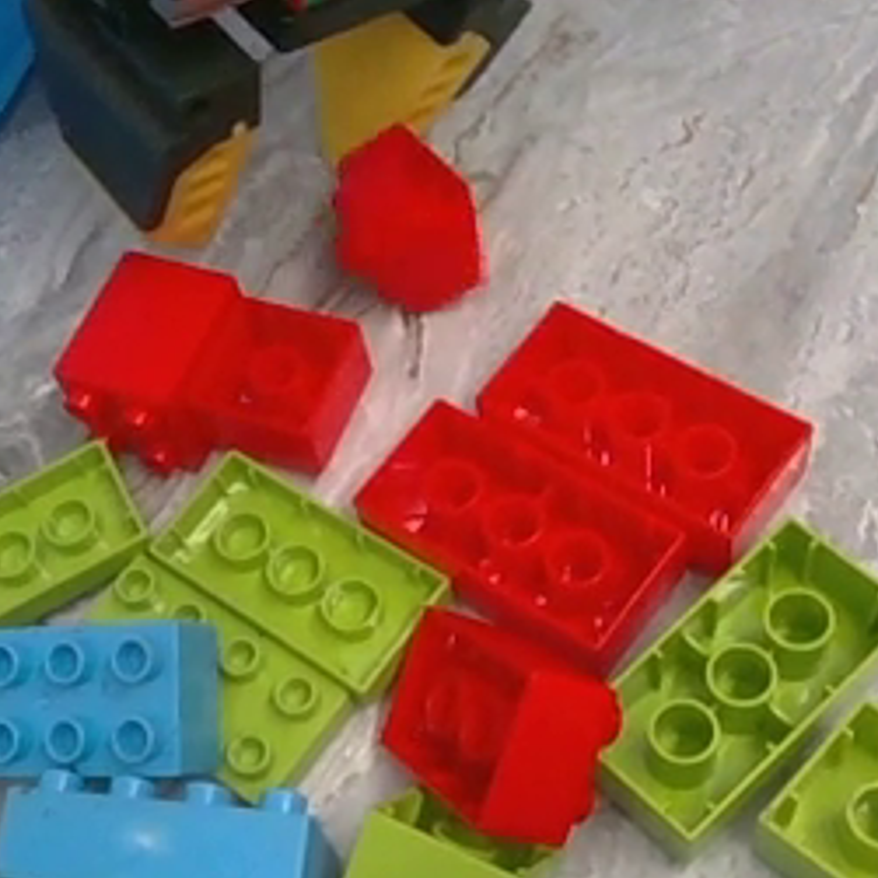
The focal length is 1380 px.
<question>If the small light blue brick at [117, 701] and the green brick at [802, 631] swapped places, which way would the green brick at [802, 631] have to move across the image, left or right?</question>
<answer>left</answer>
<question>If the image were rotated 90 degrees counterclockwise, would the small light blue brick at [117, 701] be below or above the green brick at [802, 631]?</question>
<answer>below</answer>
